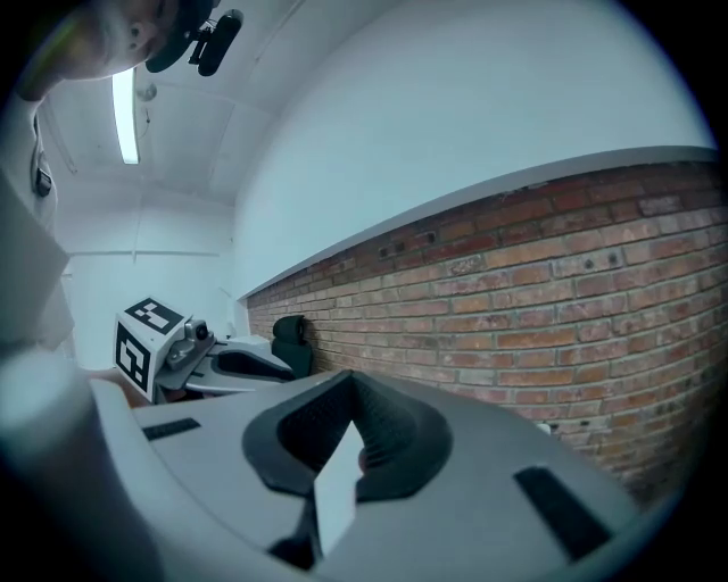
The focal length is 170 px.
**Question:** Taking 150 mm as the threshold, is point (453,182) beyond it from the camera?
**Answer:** yes

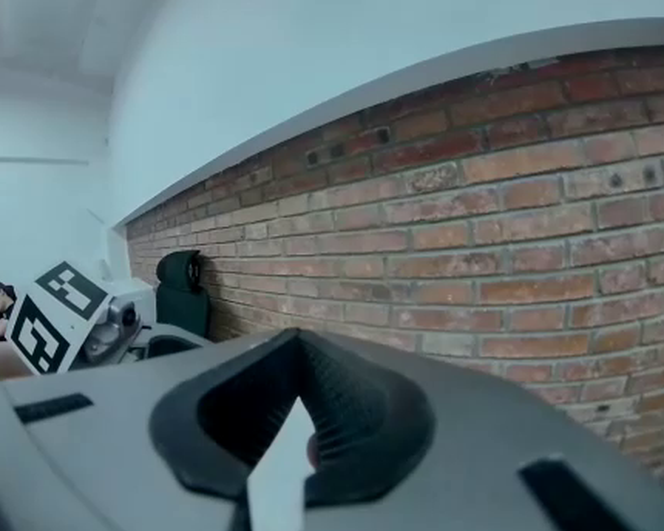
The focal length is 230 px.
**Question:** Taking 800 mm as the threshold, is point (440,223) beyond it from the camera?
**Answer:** no

